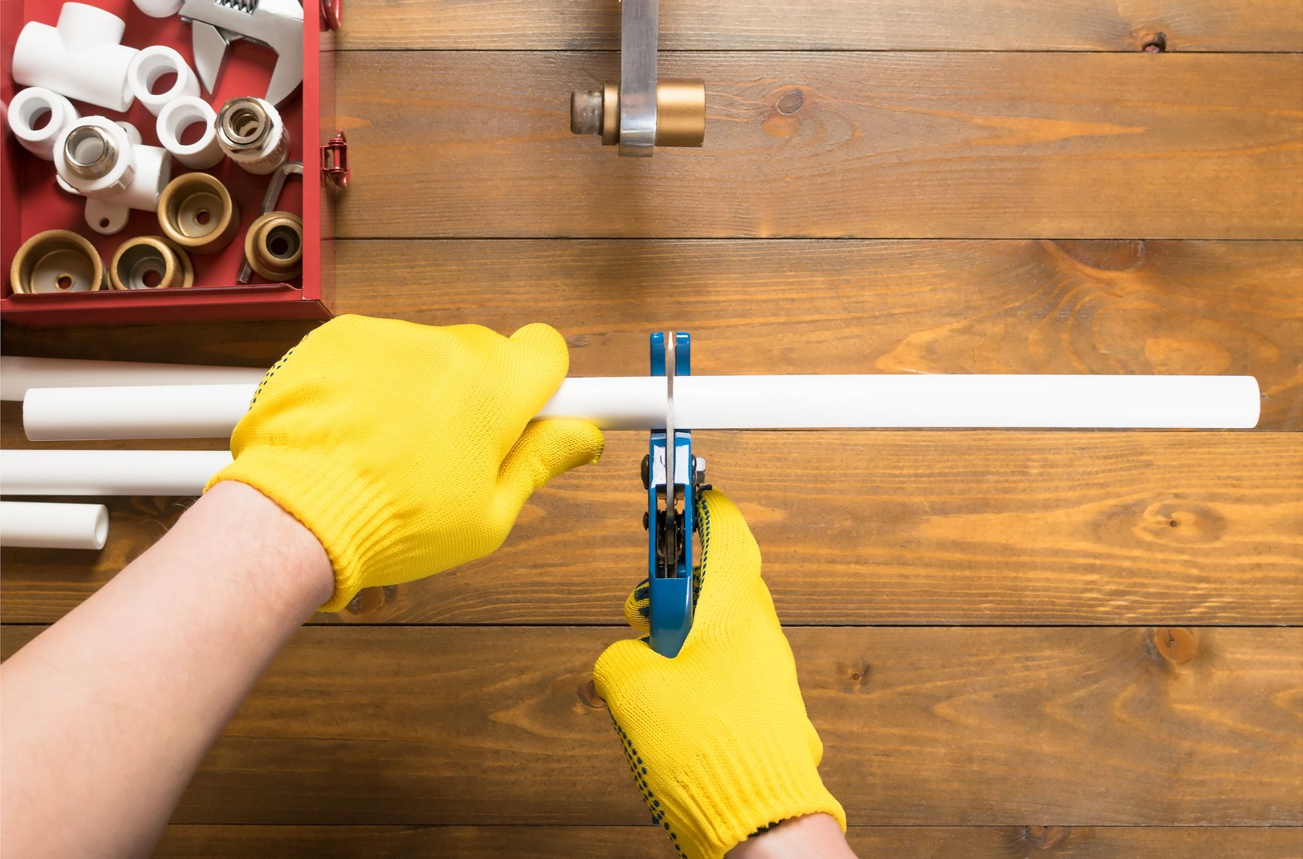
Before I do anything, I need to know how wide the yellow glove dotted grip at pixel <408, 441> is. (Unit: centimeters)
9.0 cm or so.
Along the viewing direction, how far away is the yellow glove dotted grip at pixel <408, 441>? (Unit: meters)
Roughly 0.351 m from the viewpoint.
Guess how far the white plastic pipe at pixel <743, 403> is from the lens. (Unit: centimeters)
36.4 cm or so.
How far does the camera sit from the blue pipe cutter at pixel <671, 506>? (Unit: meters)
0.343 m, roughly.
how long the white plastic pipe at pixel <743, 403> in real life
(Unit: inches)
Roughly 17.2 in.
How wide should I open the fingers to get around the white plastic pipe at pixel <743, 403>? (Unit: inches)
It's about 0.6 in across.
